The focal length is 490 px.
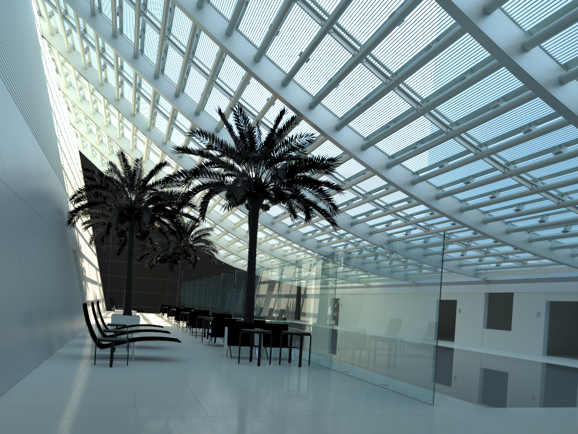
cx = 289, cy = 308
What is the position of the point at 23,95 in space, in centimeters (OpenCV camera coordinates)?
(-706, -566, 1311)

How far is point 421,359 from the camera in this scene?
7.82m

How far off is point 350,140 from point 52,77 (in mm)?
18701

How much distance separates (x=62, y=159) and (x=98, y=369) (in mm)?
17232

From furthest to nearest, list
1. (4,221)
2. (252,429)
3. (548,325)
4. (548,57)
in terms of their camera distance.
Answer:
(548,325)
(548,57)
(4,221)
(252,429)

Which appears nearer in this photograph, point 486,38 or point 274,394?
point 274,394

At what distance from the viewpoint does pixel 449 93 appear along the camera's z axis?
34.6 ft

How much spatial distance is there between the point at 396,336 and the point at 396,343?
0.39 ft

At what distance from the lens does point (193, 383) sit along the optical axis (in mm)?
8086

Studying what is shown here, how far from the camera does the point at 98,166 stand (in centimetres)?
4038

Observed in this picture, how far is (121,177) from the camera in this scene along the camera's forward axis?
1705 cm

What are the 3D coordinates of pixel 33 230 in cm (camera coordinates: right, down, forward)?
(-564, -171, 1085)

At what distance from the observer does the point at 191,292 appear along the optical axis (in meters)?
32.6

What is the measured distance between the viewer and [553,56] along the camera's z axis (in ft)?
29.1

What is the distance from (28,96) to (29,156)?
119 inches

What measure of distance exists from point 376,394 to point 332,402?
1276 mm

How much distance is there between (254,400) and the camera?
275 inches

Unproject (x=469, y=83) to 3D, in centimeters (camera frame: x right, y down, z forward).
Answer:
(365, -455, 997)

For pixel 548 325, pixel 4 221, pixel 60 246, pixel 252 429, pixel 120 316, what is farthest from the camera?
pixel 548 325

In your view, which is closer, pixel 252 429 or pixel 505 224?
pixel 252 429

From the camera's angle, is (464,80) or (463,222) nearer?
(464,80)

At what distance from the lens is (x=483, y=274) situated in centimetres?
2267

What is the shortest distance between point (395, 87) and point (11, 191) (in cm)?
850
